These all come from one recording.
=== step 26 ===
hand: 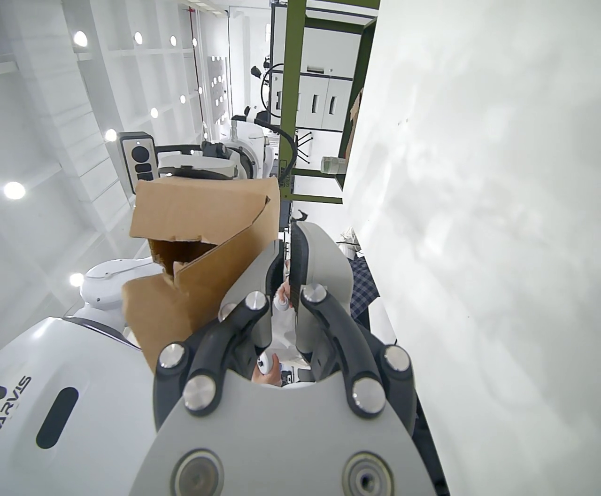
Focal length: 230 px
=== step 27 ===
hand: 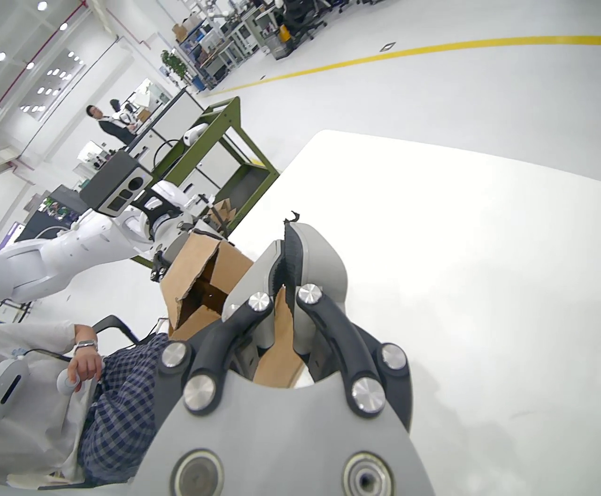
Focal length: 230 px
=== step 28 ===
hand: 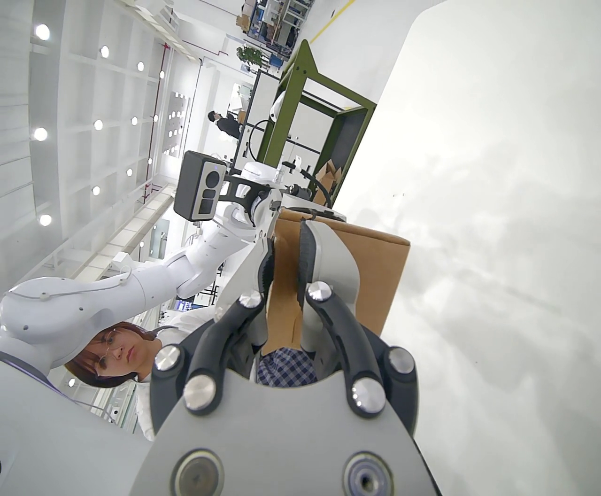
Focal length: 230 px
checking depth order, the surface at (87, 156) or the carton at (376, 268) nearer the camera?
The carton at (376, 268).
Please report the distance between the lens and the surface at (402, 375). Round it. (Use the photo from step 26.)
6 cm.
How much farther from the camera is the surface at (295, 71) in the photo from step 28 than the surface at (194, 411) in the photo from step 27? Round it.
67 cm.
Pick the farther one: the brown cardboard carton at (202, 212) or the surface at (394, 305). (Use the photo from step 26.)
The surface at (394, 305).
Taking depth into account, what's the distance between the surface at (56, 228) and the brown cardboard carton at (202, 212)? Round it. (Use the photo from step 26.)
480 cm.
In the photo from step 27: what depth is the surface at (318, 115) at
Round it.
195 cm.
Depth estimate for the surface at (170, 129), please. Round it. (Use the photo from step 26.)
511 cm.
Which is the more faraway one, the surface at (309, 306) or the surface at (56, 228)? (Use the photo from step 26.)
The surface at (56, 228).
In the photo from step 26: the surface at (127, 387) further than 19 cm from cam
Yes.
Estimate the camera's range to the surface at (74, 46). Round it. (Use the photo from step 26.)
303 cm.
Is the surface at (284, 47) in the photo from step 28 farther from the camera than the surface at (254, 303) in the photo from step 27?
Yes.
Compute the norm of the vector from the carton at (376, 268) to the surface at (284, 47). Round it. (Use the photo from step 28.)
586 cm.
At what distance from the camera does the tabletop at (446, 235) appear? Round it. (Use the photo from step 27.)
32 cm.
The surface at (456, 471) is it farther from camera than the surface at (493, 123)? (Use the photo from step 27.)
No.
